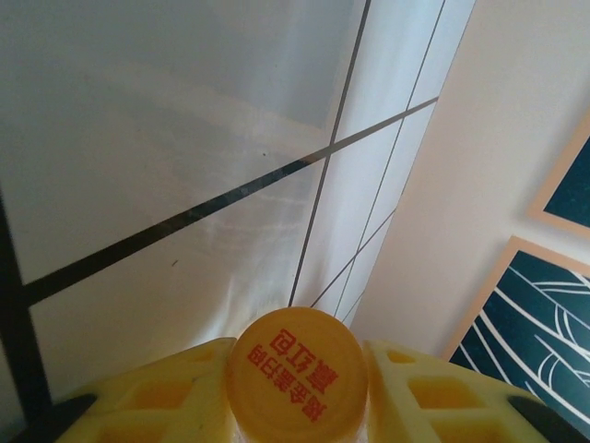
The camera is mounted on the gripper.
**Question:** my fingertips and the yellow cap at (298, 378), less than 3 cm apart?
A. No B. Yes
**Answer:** B

